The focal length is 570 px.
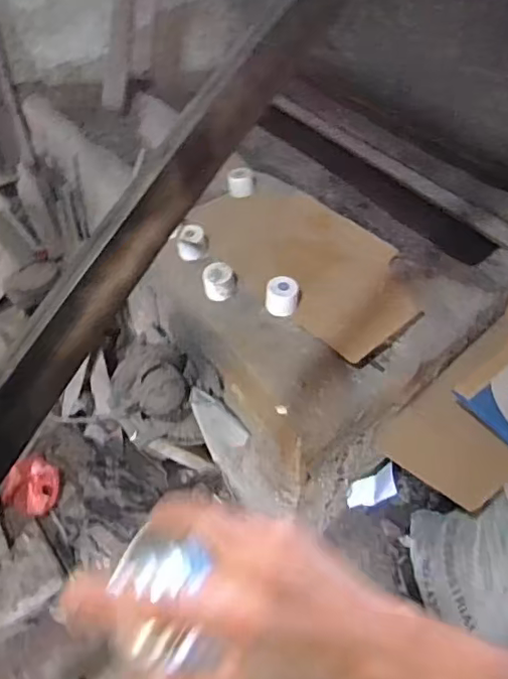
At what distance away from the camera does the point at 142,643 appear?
0.961 ft

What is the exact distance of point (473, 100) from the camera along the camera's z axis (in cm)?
159.8

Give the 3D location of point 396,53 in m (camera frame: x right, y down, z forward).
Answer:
(0.421, -0.851, 1.625)

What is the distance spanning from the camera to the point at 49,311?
0.386m

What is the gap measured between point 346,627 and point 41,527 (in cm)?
144.0

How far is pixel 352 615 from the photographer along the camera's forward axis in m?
0.312

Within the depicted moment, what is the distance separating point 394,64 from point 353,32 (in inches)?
6.16

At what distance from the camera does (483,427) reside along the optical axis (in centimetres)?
117.4

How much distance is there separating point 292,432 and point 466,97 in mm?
1130

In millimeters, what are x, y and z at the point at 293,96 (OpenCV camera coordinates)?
(124, -790, 1763)

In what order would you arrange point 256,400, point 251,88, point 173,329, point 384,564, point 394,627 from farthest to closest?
point 384,564 → point 173,329 → point 256,400 → point 251,88 → point 394,627

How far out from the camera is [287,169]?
1663mm

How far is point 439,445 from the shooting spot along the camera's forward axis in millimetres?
1268

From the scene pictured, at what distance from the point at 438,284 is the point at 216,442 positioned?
61.5 cm

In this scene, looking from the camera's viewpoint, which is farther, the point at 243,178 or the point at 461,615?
the point at 243,178

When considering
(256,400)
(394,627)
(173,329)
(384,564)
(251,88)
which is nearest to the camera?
(394,627)

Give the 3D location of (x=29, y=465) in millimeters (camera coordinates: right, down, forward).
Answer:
(-618, 337, 1559)

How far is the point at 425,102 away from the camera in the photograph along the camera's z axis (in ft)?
5.512

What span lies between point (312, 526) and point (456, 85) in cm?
128.8

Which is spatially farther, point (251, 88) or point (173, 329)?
point (173, 329)

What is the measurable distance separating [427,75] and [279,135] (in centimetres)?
47.6

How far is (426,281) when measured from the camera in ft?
4.062

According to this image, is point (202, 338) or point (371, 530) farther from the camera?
point (371, 530)
